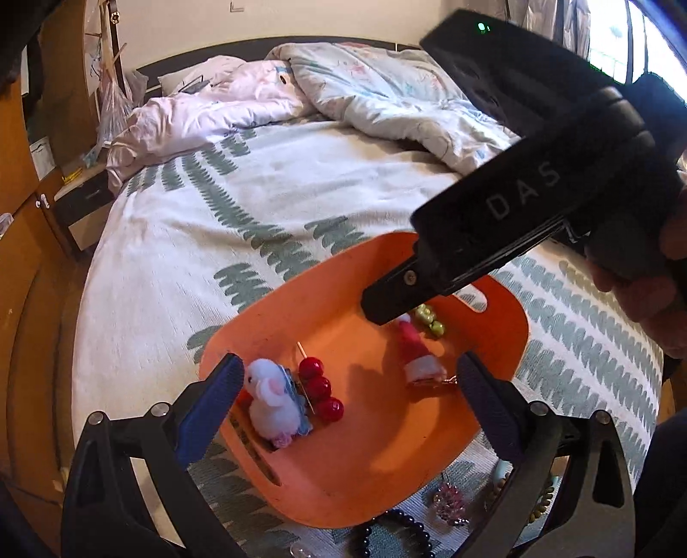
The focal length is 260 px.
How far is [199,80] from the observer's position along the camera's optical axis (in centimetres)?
72.0

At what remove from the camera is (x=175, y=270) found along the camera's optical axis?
0.906 feet

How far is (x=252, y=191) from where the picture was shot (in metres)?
0.415

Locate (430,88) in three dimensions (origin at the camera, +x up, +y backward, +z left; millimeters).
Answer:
(937, -1003, -421)

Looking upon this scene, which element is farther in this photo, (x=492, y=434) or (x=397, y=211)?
(x=397, y=211)

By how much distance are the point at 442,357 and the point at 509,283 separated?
11.7cm

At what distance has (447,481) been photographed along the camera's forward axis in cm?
13.8

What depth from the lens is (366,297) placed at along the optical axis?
0.398ft

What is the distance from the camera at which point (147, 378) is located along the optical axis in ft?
0.582

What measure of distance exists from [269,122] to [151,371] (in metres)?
0.799

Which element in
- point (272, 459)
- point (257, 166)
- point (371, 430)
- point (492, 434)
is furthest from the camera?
point (257, 166)

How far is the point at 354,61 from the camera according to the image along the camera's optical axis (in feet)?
2.798

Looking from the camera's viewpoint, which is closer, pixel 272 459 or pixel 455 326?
pixel 272 459

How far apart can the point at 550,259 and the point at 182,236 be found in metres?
0.520

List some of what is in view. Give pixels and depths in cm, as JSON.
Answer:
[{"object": "white bunny clip", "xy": [273, 404], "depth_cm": 14.2}, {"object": "orange tray", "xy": [448, 422], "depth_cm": 16.7}, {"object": "red bead stick", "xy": [320, 389], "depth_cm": 17.9}, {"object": "bed", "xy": [258, 193], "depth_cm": 40.8}]

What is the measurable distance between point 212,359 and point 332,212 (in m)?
0.256

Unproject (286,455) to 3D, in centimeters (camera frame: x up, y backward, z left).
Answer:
(-12.3, -15.3, 4.1)

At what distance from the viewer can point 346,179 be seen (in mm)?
409
